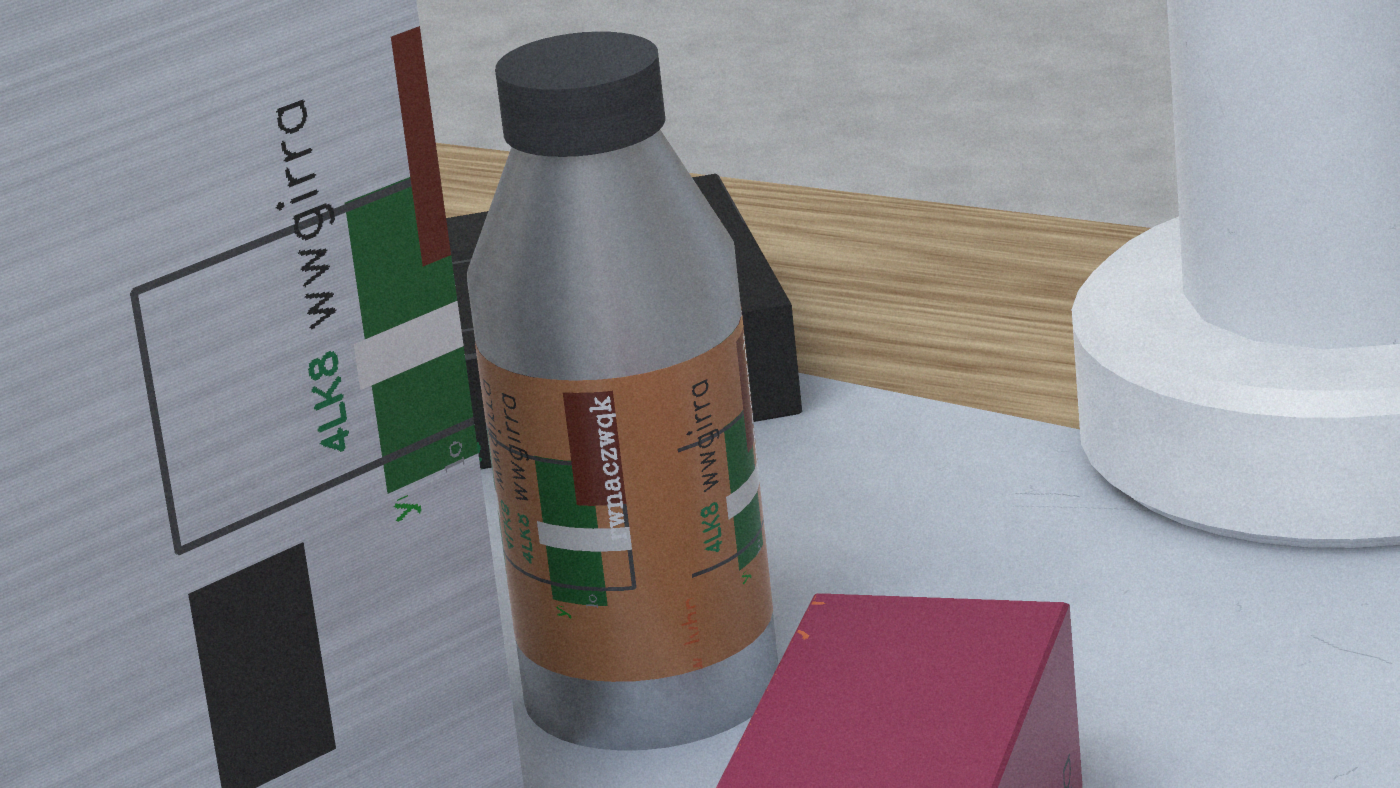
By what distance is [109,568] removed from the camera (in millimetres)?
662

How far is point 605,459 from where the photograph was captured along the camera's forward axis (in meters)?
0.748

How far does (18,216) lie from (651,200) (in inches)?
5.68

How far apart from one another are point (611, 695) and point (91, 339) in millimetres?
159

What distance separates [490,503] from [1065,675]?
0.193m

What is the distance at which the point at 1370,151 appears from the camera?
2.641ft

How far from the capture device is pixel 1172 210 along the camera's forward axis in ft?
11.300

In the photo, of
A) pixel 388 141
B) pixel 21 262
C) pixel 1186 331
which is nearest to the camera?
pixel 21 262

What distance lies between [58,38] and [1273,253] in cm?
28.8

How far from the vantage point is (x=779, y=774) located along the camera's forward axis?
2.225 feet

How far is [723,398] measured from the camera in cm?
75.4

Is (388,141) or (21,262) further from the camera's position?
(388,141)

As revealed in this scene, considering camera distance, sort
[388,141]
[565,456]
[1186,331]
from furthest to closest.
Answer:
[1186,331] → [565,456] → [388,141]

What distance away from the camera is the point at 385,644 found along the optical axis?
2.314ft

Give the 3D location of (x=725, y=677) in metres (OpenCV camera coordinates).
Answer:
(0.005, 0.054, 0.773)

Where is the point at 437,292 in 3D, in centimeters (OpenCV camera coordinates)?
(-4.5, -1.7, 69.3)

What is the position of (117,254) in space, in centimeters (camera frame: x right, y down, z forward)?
(-9.3, -2.2, 64.7)

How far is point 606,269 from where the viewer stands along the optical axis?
0.736 m

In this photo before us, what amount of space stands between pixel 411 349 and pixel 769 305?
210 mm

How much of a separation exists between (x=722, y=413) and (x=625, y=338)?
28mm

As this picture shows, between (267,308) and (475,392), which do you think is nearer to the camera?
(267,308)

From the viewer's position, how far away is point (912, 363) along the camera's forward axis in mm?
927
